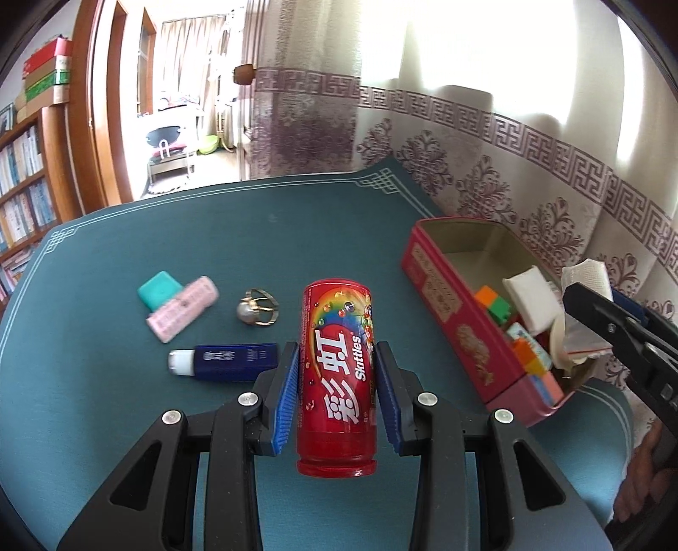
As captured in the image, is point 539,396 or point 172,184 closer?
point 539,396

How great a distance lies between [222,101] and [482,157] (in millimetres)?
4461

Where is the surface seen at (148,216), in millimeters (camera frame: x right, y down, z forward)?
(-299, -107, 330)

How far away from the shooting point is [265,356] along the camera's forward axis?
7.14 inches

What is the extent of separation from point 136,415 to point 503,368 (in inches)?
11.61

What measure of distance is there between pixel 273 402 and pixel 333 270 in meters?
0.222

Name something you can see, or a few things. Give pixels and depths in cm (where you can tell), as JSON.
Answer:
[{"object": "teal table", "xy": [254, 237], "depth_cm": 31.9}, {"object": "red tin box", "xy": [449, 305], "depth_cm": 23.1}, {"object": "teal eraser", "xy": [159, 289], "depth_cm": 21.5}, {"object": "gauze roll", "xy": [587, 273]}, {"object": "pearl", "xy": [259, 312], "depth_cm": 21.8}, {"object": "pink packet", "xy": [183, 315], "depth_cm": 19.8}]

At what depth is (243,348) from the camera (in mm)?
183

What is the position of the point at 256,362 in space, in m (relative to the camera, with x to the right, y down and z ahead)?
(-0.057, 0.057, 0.176)

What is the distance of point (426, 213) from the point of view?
42.4 cm

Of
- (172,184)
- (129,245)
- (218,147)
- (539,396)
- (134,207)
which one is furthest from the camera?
(218,147)

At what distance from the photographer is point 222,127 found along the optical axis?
11.059ft

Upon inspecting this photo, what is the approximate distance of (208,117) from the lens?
3295 millimetres

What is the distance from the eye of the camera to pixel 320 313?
0.379 feet

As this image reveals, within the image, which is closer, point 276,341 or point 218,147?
point 276,341

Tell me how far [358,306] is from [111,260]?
1.116 feet

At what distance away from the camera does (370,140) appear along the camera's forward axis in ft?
1.663

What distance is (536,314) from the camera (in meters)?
0.215
